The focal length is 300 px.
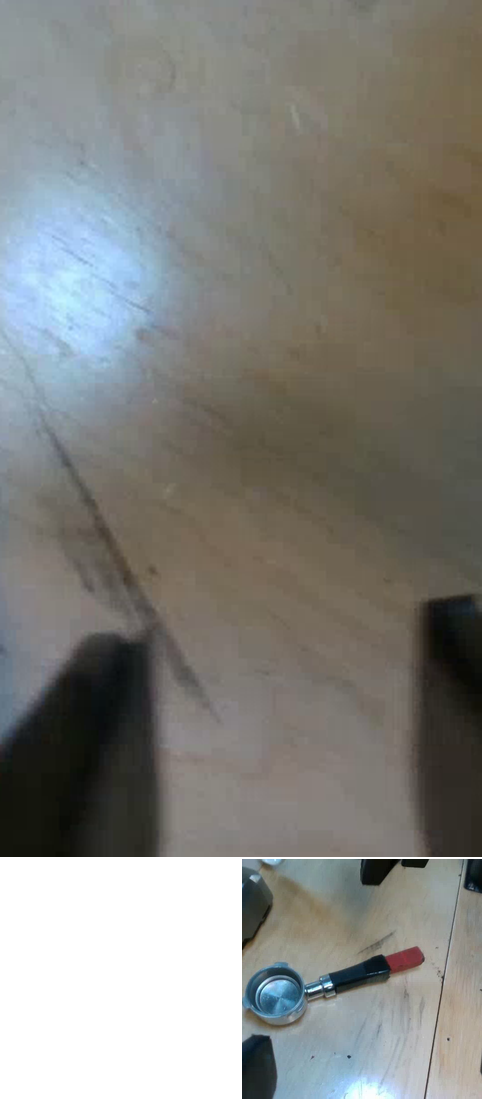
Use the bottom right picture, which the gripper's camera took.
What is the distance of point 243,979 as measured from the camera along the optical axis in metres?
0.36

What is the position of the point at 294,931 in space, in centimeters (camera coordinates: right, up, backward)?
(-8.9, 6.2, -40.4)

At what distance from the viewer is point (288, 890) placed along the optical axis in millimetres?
441

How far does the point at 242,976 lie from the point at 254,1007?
0.213 feet

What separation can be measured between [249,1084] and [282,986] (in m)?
0.25

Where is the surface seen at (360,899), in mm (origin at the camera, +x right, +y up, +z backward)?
(-2, 115, -444)

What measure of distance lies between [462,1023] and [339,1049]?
0.484 feet

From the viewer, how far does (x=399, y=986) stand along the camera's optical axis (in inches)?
14.78

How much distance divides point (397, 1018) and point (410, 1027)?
0.02m

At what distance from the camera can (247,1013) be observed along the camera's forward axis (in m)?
0.34

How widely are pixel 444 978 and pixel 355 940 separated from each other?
0.13 m

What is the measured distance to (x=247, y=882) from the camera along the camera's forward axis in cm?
36.3

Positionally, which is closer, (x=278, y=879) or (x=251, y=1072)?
(x=251, y=1072)

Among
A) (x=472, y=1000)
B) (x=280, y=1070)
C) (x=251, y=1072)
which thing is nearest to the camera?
(x=251, y=1072)

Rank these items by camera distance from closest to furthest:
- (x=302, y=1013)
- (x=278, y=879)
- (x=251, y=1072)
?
(x=251, y=1072)
(x=302, y=1013)
(x=278, y=879)

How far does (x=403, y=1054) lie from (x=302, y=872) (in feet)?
1.00

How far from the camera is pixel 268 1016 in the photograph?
12.19 inches

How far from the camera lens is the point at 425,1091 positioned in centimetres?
31.5

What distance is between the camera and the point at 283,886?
0.44m

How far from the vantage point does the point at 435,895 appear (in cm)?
46.0

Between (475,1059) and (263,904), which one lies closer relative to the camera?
(475,1059)

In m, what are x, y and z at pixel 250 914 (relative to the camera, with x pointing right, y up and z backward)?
(-0.131, 0.076, -0.367)

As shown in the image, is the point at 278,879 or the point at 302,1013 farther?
the point at 278,879
